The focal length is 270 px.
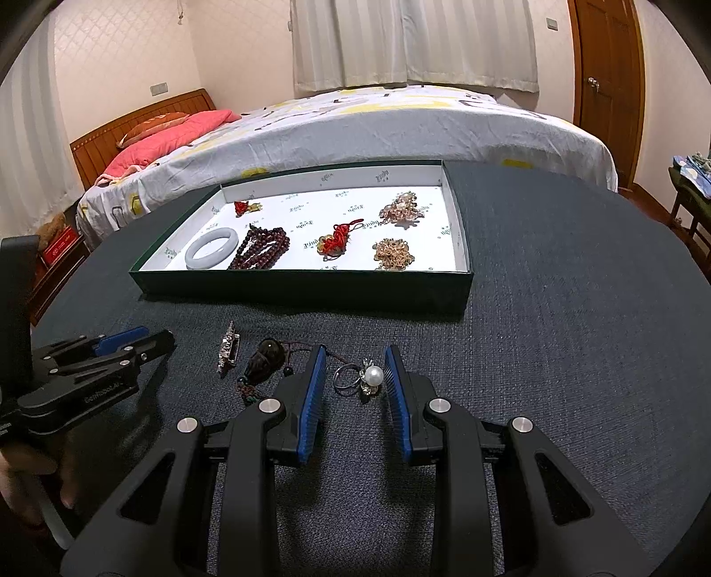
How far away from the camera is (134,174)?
794 millimetres

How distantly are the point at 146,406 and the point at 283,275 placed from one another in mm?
149

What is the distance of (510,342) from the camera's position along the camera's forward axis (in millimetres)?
152

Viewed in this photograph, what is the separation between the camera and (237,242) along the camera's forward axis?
0.281 metres

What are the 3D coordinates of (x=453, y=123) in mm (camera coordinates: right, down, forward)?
(188, -313, 436)

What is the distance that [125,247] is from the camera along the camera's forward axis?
15.33 inches

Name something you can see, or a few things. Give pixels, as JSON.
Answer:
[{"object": "wooden headboard", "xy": [101, 146]}]

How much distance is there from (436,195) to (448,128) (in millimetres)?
261

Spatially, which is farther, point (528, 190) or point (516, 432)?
point (528, 190)

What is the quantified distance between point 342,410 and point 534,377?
0.114m

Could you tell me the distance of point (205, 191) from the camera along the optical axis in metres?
0.555

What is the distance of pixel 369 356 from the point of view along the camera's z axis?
0.162 m

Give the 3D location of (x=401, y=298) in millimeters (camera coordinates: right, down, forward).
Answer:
(29, 7, 173)

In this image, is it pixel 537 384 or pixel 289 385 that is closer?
pixel 289 385

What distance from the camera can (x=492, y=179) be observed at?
355mm

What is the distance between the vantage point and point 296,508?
99 mm

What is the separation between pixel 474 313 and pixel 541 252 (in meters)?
0.109

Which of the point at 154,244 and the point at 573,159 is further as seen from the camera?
the point at 573,159
